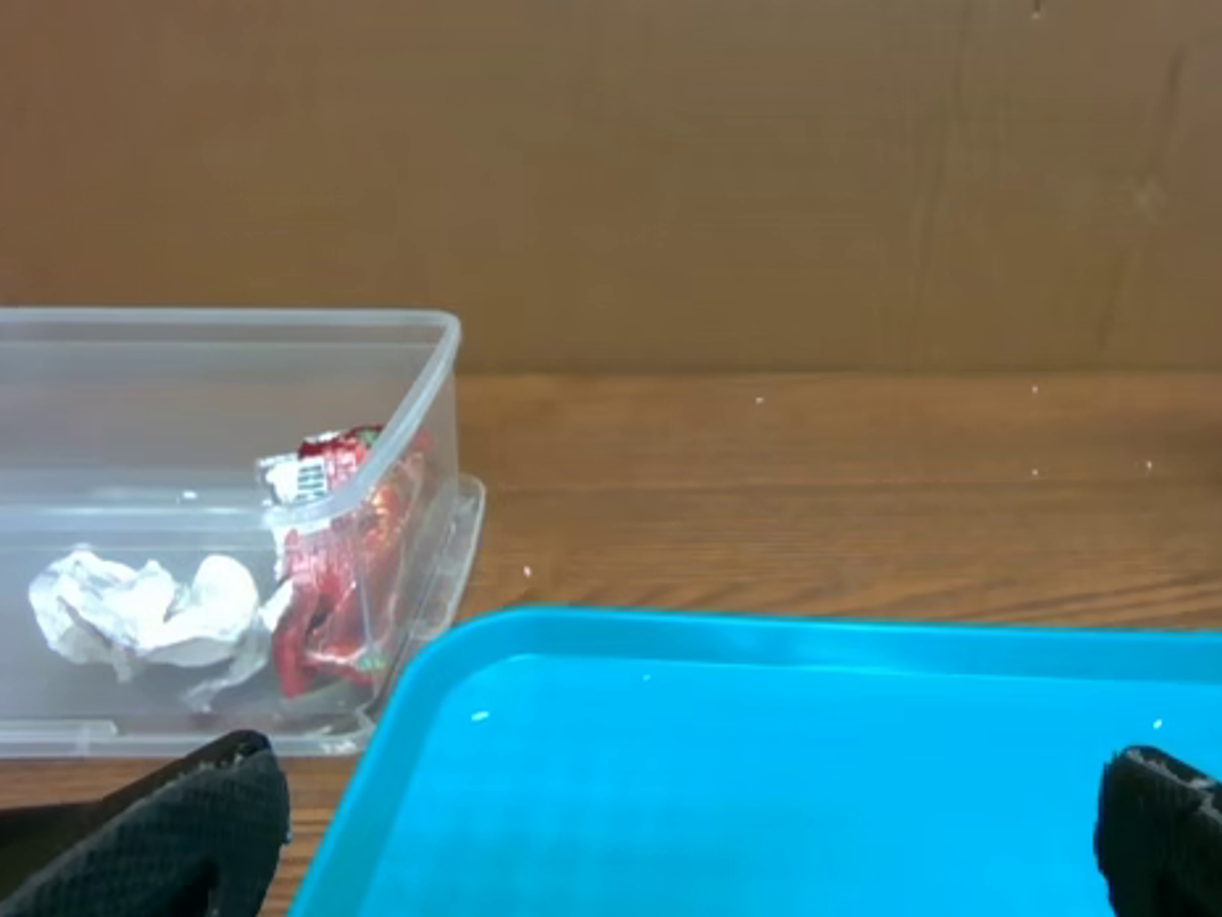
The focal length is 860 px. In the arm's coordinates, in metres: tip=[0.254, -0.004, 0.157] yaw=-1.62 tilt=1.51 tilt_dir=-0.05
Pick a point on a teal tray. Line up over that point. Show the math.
Teal tray: at (654, 778)
Spot straight below the gripper: below the image
Gap right in the image: about -0.009 m
Gap up in the image: about 0.143 m
Image right, in the arm's axes = (cos(yaw), sin(yaw)) = (cos(-1.62), sin(-1.62)) = (-0.049, -0.999)
Image up, in the arm's axes = (-sin(yaw), cos(yaw)) = (0.999, -0.049)
Move = gap right * image right + gap up * image up = -0.009 * (-0.049, -0.999) + 0.143 * (0.999, -0.049) = (0.143, 0.002) m
Target = tip + move = (0.254, -0.004) + (0.143, 0.002) = (0.397, -0.002) m
Length of the move = sqrt(0.143^2 + 0.002^2) = 0.143 m
Lined up before moving (within 0.02 m)? 0.143 >= 0.02, so no
